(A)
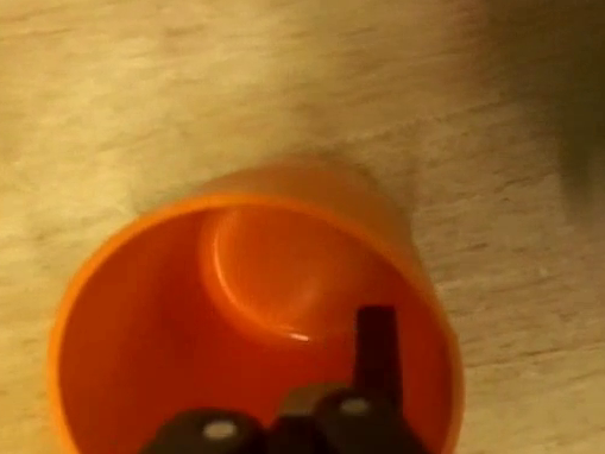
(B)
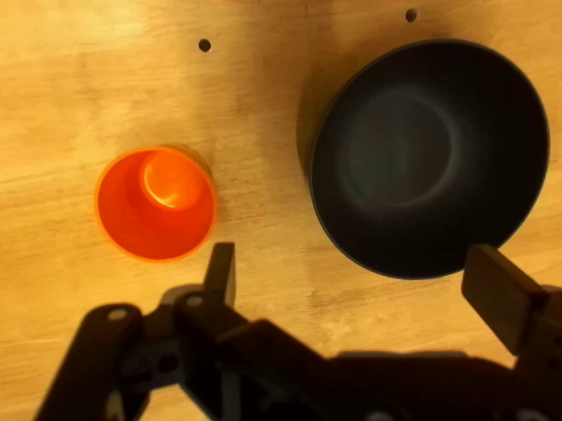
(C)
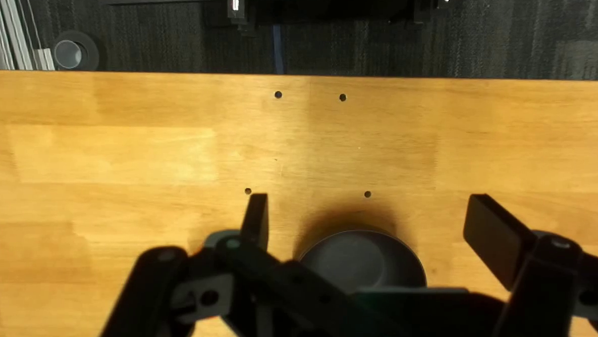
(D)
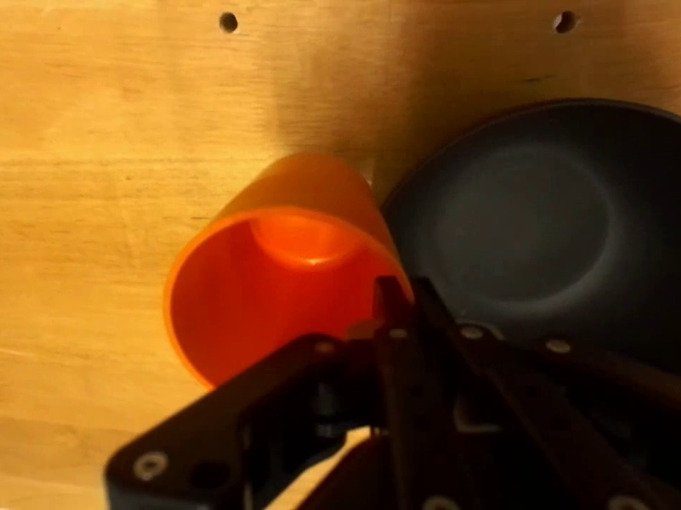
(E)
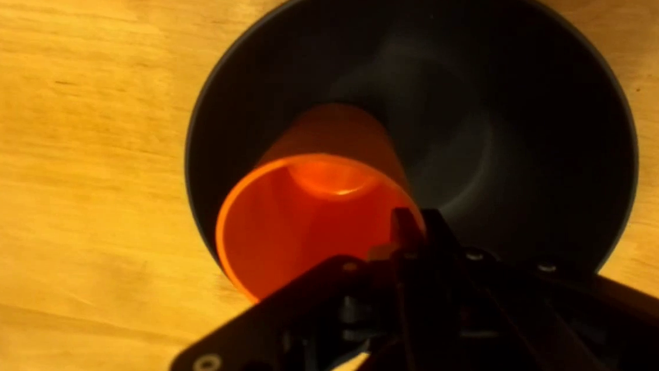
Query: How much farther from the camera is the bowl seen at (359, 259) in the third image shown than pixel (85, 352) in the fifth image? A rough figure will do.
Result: 15 cm
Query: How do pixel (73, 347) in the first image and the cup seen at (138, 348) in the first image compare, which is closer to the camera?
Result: pixel (73, 347) in the first image
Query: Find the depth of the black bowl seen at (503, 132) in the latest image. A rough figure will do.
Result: roughly 20 cm
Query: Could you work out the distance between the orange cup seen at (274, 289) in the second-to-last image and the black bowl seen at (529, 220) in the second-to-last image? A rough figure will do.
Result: roughly 15 cm
